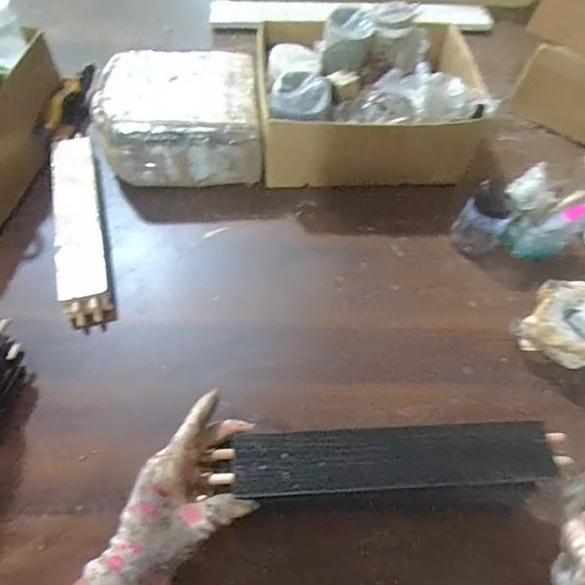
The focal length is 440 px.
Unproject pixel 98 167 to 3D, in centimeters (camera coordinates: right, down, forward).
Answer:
(-28.3, -18.2, 63.5)

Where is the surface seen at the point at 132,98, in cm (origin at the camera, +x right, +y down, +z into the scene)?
(-21.4, -25.9, 58.5)

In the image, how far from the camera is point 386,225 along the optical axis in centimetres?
63.7

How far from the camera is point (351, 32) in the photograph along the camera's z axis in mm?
626

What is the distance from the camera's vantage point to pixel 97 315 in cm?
53.4

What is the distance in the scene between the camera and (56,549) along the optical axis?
0.423m

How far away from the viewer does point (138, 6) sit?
1.128m

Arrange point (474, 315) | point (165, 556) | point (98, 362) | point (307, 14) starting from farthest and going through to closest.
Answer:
point (307, 14)
point (474, 315)
point (98, 362)
point (165, 556)

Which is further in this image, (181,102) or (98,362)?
(181,102)

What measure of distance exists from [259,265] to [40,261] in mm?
281

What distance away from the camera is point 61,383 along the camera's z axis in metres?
0.493

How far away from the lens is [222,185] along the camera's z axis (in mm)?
651

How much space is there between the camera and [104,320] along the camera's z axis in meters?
0.538

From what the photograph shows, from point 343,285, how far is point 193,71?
369mm

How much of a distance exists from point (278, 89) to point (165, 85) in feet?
0.538

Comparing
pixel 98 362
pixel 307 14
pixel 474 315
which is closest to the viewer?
pixel 98 362

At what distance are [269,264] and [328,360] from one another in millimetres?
155

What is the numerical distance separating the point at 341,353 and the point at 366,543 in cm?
20.3

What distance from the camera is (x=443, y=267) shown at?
611mm

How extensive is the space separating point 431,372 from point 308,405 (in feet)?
0.524

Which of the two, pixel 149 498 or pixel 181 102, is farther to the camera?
pixel 181 102

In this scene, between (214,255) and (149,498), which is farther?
(214,255)

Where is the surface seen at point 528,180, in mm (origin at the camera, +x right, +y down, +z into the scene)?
(318, -150, 588)
